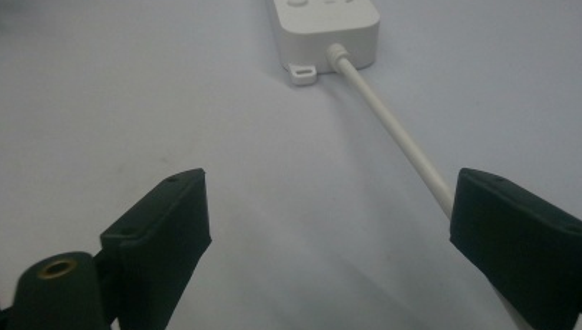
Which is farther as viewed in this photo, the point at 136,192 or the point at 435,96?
the point at 435,96

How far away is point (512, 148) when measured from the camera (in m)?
0.168

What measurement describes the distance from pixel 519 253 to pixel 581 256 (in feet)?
0.041

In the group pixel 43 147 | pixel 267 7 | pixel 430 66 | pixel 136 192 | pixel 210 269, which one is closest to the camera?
pixel 210 269

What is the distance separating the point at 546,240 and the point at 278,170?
0.117 meters

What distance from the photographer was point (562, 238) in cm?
6.1

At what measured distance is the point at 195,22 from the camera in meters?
0.265

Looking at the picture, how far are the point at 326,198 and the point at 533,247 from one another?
3.62 inches

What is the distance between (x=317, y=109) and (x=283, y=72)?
4.5 centimetres

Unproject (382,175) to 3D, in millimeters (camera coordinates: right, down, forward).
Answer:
(47, 5, 159)

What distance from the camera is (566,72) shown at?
0.209 metres

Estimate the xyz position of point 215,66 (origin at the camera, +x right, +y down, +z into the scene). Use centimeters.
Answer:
(-5.4, -7.0, 22.3)

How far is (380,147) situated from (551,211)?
0.106 metres

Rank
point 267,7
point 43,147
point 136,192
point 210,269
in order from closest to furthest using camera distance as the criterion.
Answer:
point 210,269 < point 136,192 < point 43,147 < point 267,7

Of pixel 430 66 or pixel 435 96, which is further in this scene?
pixel 430 66

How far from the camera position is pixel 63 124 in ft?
0.630

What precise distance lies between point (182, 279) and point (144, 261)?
0.062 feet

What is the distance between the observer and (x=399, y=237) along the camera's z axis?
0.138 meters

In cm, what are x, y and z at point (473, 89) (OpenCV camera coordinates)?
(11.9, -4.9, 20.0)

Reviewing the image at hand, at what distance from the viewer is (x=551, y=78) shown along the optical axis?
0.206m

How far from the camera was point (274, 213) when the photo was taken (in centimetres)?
14.8

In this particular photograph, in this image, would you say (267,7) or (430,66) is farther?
(267,7)

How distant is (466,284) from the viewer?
0.408ft
